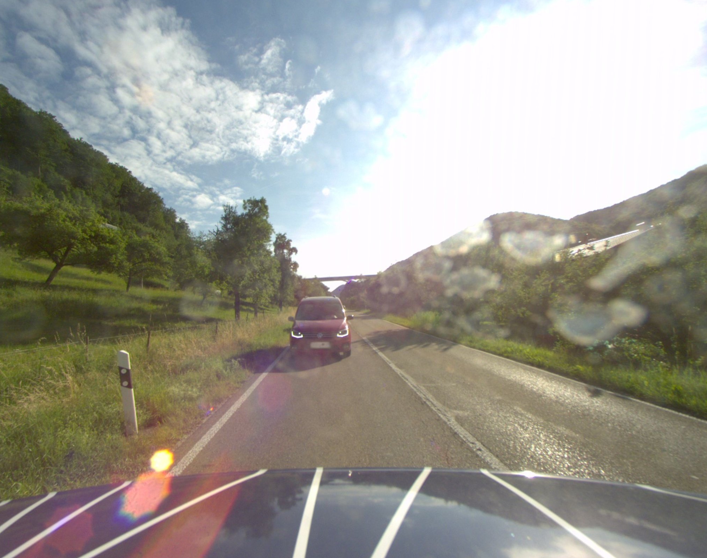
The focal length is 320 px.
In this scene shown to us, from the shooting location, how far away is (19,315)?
1219 cm

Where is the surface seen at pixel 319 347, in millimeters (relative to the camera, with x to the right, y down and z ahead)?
(-955, 1897, 8616)

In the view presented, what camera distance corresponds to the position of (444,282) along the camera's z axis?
65.9 ft

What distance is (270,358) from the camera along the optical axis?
30.8ft

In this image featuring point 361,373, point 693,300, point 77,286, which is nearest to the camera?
point 361,373

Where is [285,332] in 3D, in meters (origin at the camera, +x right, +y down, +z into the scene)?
(-3.73, 2.91, 16.82)

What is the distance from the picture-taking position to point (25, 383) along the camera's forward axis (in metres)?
5.09

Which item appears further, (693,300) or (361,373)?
(693,300)

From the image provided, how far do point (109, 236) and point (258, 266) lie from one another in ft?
37.0

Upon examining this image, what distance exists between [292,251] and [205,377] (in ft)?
110

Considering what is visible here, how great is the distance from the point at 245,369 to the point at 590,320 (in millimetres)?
9897

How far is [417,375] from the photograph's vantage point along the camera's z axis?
7.16m

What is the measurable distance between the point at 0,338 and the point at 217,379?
34.2ft

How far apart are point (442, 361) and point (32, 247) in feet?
95.1

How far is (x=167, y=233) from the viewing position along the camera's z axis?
37021mm

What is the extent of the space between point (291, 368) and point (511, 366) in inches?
214

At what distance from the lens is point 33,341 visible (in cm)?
1034

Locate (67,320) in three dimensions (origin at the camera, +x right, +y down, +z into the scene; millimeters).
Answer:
(-13940, 1965, 14030)

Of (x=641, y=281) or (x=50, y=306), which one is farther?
(x=50, y=306)

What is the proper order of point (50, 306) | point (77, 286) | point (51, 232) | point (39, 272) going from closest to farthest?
1. point (50, 306)
2. point (51, 232)
3. point (77, 286)
4. point (39, 272)

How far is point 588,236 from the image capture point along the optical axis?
3728 cm

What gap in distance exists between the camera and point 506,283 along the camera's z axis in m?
19.3

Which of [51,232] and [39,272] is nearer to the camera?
[51,232]
